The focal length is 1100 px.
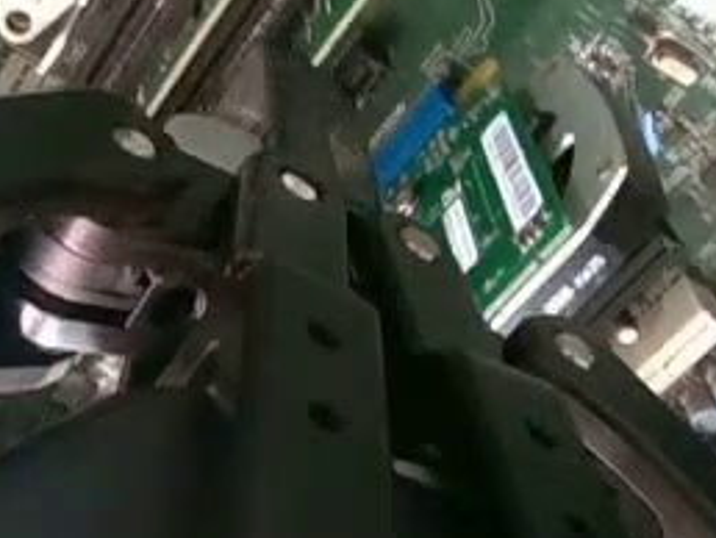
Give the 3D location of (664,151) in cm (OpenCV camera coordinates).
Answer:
(6.8, -2.7, 25.7)

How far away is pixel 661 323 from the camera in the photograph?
274mm

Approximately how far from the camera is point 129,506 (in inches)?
3.07

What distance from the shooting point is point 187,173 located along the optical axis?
0.411ft

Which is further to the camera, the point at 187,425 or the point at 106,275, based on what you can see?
the point at 106,275

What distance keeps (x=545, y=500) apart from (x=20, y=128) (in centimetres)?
6.0

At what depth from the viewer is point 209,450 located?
8.6 centimetres

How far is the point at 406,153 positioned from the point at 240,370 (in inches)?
6.17

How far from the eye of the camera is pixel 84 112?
0.12m

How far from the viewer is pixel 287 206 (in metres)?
0.12

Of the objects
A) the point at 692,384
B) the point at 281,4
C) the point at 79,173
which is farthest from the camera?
the point at 692,384

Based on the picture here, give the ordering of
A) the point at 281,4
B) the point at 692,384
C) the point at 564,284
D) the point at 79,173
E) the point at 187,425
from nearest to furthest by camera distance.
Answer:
1. the point at 187,425
2. the point at 79,173
3. the point at 564,284
4. the point at 281,4
5. the point at 692,384

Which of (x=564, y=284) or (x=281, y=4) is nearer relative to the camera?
(x=564, y=284)

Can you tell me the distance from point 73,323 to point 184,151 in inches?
1.05

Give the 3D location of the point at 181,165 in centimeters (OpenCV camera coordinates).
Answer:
(-2.0, -1.2, 12.5)

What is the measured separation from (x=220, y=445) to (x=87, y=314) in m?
0.03

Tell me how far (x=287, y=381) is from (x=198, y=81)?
155mm

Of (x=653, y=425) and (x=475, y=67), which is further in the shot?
(x=475, y=67)

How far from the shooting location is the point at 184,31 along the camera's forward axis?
0.23 metres

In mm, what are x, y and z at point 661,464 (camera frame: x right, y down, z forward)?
(30, 19, 117)

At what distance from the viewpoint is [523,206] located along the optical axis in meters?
0.19

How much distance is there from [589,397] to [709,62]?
0.14 m

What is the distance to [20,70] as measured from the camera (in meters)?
0.23
